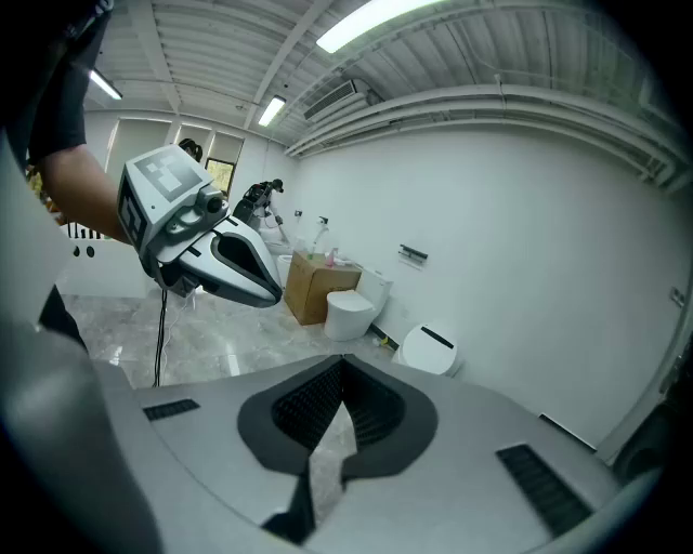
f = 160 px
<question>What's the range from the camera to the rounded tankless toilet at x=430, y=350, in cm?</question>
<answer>about 112.1 cm</answer>
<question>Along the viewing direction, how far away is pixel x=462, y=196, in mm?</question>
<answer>about 1290 mm</answer>
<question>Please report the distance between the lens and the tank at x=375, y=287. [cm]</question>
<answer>about 174.1 cm</answer>
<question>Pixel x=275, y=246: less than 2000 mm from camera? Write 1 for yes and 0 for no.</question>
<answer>0</answer>
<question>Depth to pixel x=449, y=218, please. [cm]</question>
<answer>about 139.7 cm</answer>
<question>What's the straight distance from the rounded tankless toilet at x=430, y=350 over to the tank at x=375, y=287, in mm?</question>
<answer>about 836 mm</answer>
